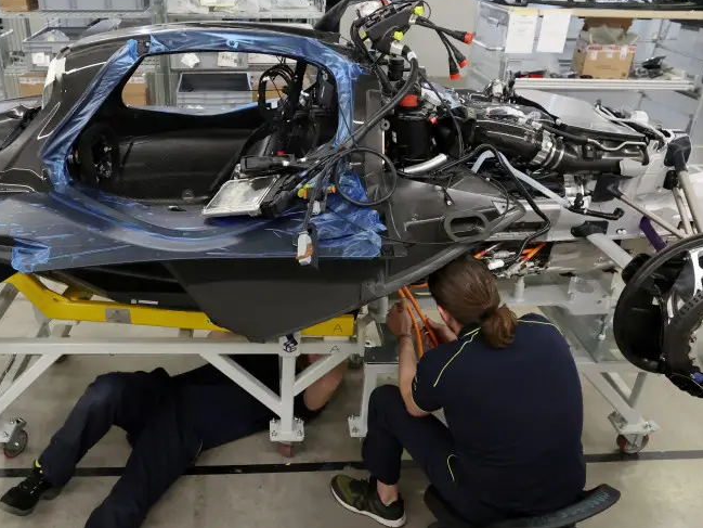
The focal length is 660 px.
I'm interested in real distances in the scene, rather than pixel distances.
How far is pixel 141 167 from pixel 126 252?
0.90 metres

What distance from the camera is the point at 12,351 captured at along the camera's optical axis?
2709 mm

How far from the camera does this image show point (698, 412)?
371 cm

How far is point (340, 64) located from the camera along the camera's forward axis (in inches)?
105

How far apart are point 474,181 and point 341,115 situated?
0.63 metres

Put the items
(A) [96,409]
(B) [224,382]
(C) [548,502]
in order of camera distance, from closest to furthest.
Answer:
(C) [548,502], (A) [96,409], (B) [224,382]

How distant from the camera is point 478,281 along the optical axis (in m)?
2.15

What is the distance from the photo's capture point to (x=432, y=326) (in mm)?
2647

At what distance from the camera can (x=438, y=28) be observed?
2923 mm

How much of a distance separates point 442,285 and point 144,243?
3.72ft

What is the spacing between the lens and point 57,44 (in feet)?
18.2

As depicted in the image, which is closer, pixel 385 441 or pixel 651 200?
pixel 385 441

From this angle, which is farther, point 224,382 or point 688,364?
point 224,382

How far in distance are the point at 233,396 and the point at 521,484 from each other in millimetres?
1438

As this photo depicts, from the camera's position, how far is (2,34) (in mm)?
5888

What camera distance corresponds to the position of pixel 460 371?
2134 millimetres

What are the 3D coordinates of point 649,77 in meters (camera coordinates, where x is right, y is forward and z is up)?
(2.64, 6.35, 1.66)

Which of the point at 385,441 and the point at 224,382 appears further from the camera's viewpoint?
the point at 224,382

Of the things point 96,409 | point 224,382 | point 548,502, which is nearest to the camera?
point 548,502

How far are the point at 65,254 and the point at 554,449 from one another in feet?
6.06

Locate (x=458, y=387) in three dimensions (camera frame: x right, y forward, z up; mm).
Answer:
(335, 2143, -397)

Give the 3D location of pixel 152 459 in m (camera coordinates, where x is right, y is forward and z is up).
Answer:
(-0.85, 2.70, -0.83)

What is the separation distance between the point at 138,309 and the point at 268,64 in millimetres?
3850
